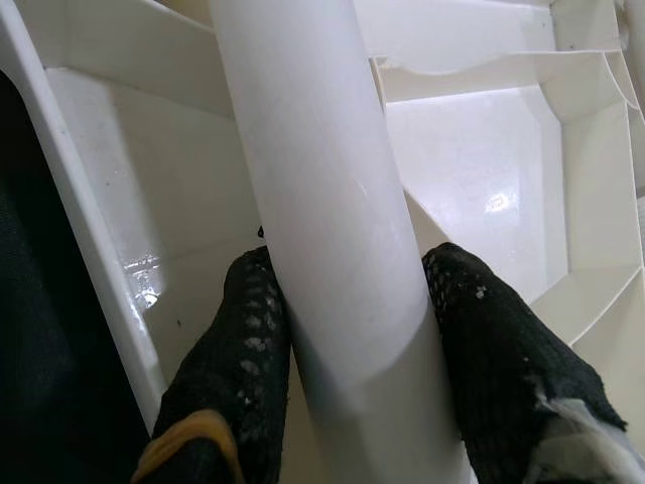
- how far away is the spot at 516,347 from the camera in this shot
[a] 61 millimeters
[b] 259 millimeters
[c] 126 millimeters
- a
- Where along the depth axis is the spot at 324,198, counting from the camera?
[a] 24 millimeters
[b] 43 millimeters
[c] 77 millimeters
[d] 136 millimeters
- c
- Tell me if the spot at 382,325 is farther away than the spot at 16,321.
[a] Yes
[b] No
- b
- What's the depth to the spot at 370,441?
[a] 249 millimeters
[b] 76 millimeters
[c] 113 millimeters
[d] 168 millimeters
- b
